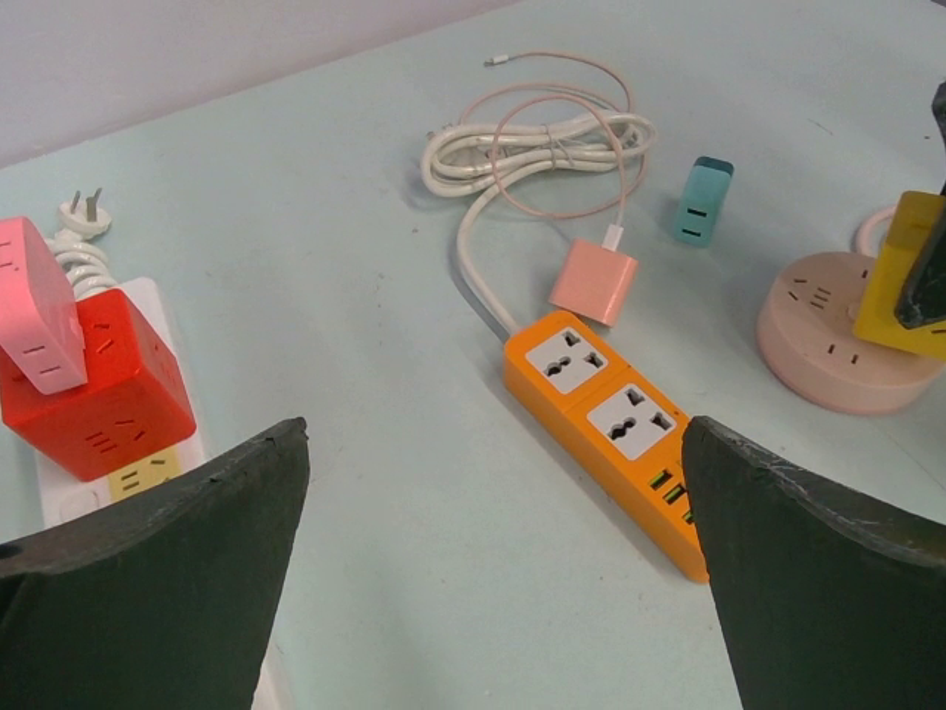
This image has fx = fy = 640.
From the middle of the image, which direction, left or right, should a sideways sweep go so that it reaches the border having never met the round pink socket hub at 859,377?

left

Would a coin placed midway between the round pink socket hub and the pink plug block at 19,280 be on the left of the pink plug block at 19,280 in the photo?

no

